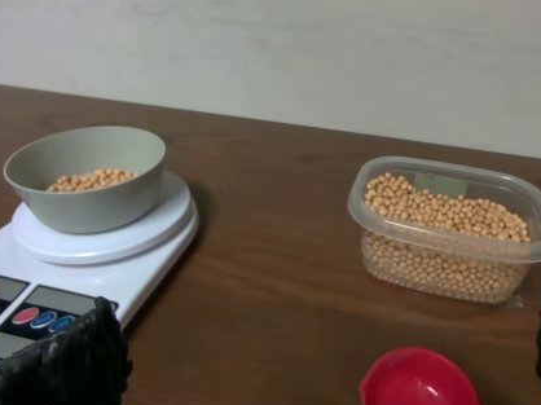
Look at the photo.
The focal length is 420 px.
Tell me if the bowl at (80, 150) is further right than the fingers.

no

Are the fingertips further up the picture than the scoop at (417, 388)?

yes

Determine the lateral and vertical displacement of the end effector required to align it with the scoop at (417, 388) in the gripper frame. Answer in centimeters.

5.9 centimeters to the right / 14.6 centimeters down

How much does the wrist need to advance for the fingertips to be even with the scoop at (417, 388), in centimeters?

10.9 centimeters

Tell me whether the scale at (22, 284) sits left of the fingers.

yes

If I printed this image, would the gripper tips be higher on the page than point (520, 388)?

yes

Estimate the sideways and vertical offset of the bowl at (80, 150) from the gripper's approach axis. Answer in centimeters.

22.1 centimeters to the left / 5.7 centimeters down

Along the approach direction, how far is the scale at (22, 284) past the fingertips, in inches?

6.7 inches

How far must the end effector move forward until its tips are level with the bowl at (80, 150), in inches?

11.4 inches

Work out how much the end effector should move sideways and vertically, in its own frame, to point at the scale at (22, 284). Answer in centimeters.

21.6 centimeters to the left / 11.7 centimeters down

